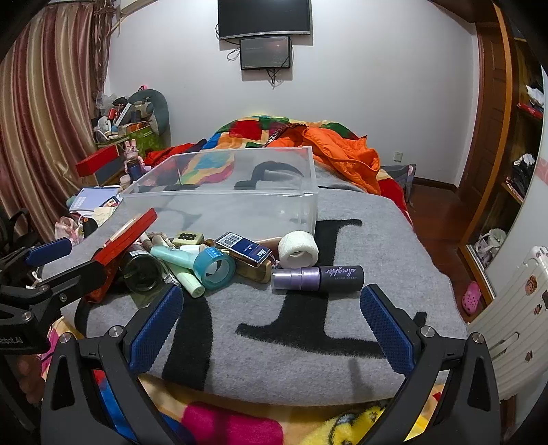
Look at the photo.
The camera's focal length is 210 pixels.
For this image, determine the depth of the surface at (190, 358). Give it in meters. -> Approximately 0.137 meters
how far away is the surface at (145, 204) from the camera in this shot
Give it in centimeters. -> Approximately 24.1 centimeters
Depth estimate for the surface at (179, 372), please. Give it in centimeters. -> Approximately 12.6 centimeters
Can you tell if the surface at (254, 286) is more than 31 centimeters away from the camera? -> No
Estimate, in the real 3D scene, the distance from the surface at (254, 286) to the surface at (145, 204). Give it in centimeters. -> Approximately 17.6 centimeters
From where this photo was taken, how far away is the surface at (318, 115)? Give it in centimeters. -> Approximately 160.1 centimeters
